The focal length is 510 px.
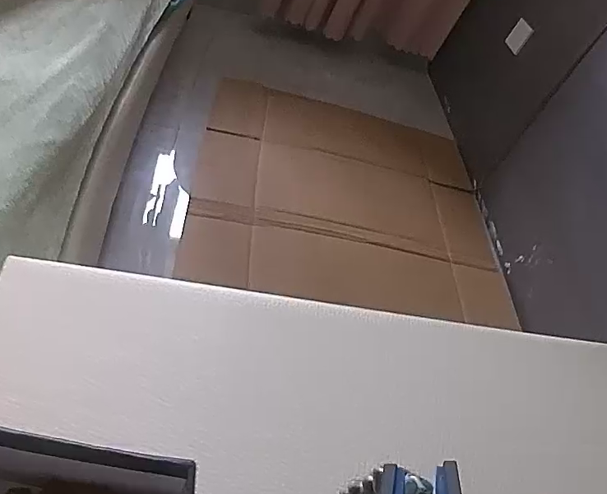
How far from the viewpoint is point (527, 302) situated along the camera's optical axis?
98.4 centimetres

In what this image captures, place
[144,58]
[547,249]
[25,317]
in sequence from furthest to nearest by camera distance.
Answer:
[547,249], [144,58], [25,317]

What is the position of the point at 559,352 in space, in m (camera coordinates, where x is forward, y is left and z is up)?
(0.315, -0.178, -0.071)

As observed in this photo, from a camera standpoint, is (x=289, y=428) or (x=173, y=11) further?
(x=173, y=11)

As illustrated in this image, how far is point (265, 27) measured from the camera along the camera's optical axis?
1.551 meters

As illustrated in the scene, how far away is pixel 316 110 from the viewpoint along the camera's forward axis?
129.5 cm

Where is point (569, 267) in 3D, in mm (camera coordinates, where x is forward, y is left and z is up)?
(880, -508, -26)

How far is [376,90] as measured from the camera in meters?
1.478

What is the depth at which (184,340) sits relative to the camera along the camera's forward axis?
24.4cm

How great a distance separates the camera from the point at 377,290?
93.9 cm

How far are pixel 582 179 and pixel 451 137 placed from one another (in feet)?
1.912

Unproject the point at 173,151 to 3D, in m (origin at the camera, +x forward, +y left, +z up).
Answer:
(1.034, 0.276, 0.204)

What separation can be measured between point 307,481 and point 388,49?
1.725 metres

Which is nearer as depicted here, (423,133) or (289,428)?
(289,428)

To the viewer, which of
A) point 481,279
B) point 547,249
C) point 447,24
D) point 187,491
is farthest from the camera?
point 447,24

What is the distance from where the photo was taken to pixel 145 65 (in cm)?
74.5

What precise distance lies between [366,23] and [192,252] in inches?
40.34

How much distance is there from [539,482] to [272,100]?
1.167 meters

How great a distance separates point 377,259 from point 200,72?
0.710 metres

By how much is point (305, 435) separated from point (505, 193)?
3.444ft

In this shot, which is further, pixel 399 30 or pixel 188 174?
pixel 399 30

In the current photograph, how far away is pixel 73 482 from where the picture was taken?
155 mm

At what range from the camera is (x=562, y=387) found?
0.963ft
